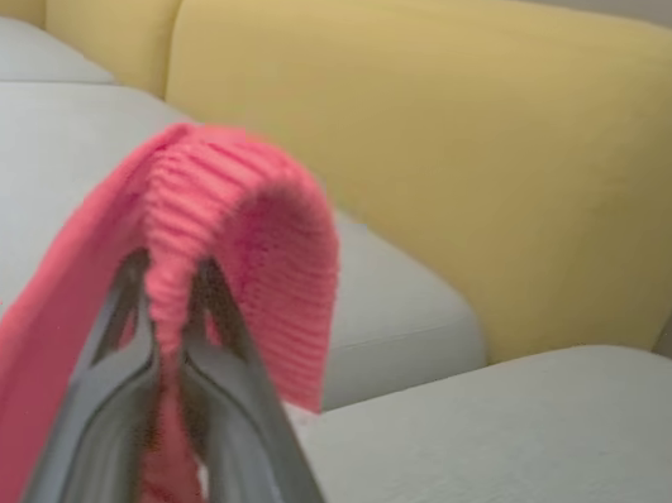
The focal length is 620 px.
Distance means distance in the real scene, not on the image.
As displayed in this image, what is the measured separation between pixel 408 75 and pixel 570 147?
0.855 feet

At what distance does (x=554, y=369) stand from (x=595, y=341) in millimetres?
238

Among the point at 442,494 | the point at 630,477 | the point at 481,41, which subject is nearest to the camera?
the point at 442,494

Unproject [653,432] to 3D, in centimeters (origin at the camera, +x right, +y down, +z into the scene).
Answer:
(25.4, 14.9, 59.5)

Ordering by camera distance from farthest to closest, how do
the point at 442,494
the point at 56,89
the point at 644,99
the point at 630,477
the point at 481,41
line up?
the point at 56,89
the point at 481,41
the point at 644,99
the point at 630,477
the point at 442,494

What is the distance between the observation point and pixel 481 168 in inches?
34.18

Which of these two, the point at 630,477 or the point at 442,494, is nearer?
the point at 442,494

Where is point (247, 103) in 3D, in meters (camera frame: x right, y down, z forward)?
(-0.177, -0.305, 1.261)

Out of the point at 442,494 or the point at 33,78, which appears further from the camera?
the point at 33,78

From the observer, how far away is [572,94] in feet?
2.585

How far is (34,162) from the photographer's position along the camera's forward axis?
0.853m

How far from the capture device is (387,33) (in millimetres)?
985

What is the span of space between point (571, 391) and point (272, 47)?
32.29 inches

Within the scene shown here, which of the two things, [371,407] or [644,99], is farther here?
[644,99]

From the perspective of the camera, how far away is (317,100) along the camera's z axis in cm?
110.0

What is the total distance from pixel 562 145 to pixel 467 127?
126 mm

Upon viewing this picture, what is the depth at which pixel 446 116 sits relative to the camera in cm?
90.0

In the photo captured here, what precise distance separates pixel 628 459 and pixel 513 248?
1.122 feet

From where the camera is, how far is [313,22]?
3.632ft

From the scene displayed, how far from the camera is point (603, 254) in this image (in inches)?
32.27

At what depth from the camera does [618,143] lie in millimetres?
771

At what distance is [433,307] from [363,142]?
339 millimetres

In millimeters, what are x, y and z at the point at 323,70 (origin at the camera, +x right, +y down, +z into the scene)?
(-21, -311, 1080)
